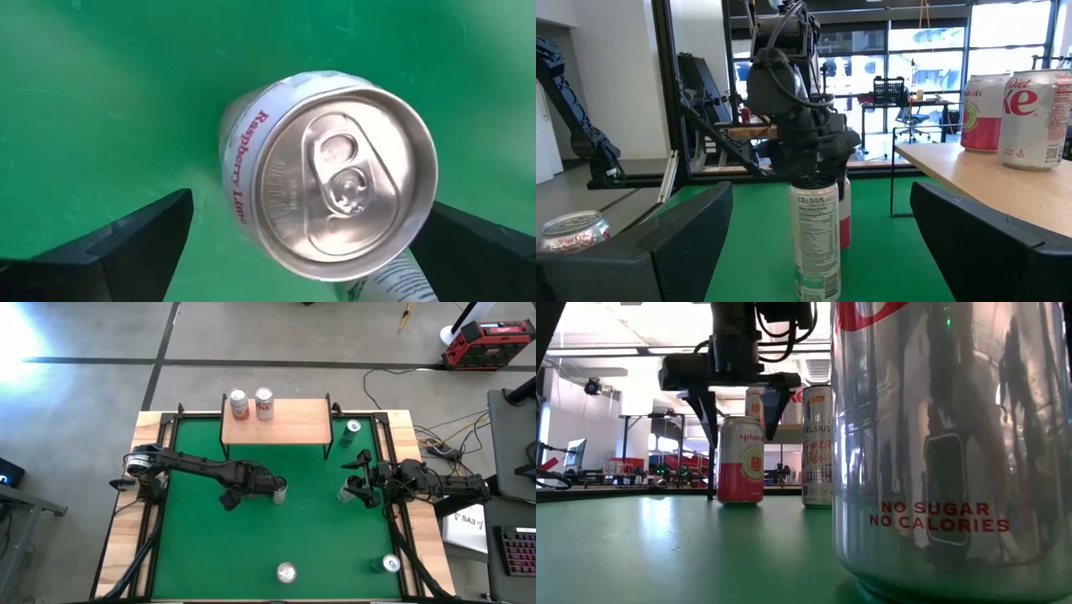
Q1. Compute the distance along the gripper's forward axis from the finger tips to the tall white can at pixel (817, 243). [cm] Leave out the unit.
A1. 13.2

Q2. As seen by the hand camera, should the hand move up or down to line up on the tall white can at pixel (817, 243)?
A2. down

